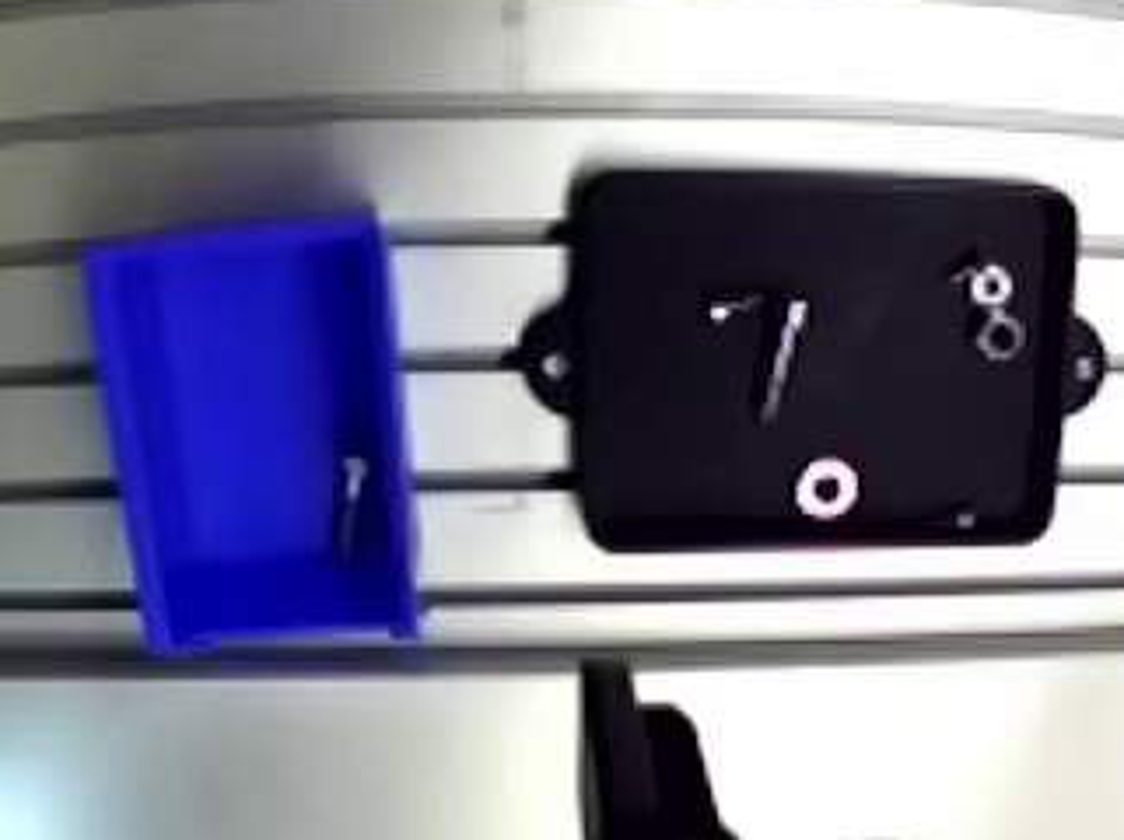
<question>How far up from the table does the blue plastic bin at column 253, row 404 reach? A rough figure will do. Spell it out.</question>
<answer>sixty-eight millimetres</answer>
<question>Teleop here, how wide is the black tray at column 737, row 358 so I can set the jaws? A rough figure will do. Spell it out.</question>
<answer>one hundred fifty millimetres</answer>
